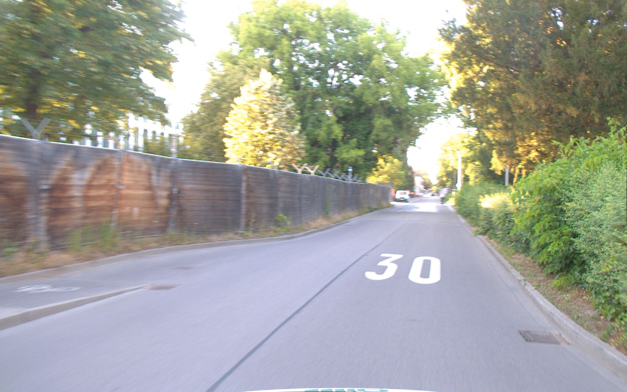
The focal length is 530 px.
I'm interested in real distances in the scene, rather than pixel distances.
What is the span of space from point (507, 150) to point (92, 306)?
594 inches

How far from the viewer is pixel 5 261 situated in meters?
9.27

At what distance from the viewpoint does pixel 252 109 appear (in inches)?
964

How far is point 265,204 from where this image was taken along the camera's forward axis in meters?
18.0

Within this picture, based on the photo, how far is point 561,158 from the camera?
10.1 metres

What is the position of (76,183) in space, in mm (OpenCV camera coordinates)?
(-5074, -181, 11073)

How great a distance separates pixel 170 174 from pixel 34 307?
8.19 meters

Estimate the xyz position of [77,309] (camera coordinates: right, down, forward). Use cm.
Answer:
(-321, 148, 702)

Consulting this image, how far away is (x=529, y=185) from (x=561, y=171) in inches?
26.5

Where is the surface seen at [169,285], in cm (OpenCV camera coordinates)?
(-260, 153, 918)

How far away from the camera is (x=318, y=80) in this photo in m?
41.8

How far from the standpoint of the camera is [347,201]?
3291 centimetres

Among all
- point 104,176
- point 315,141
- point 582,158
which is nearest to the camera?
point 582,158

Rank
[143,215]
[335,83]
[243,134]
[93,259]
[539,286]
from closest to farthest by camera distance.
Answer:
[539,286], [93,259], [143,215], [243,134], [335,83]

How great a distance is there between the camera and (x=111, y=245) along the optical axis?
12.1m

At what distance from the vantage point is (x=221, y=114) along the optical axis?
93.5 ft

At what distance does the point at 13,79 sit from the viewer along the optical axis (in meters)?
10.4

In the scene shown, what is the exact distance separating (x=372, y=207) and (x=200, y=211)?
89.7 feet

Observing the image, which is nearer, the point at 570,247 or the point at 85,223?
the point at 570,247

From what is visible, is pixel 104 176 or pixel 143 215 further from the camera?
pixel 143 215

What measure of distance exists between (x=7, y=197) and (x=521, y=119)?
524 inches

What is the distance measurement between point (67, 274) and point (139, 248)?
2.89 m
